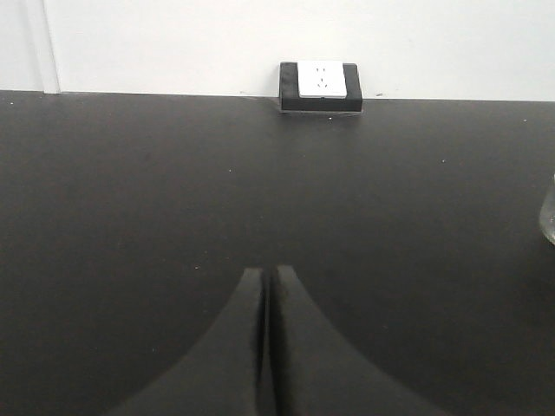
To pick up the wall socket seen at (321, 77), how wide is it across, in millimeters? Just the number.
84
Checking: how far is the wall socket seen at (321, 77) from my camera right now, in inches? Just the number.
30.6
